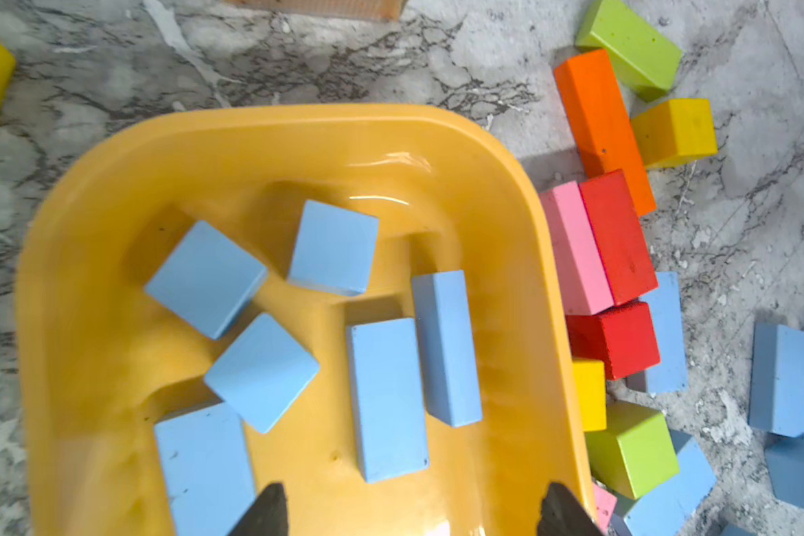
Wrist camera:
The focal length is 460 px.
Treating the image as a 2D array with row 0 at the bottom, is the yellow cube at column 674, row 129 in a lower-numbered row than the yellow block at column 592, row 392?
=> no
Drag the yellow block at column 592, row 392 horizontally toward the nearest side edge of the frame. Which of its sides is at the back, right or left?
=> left
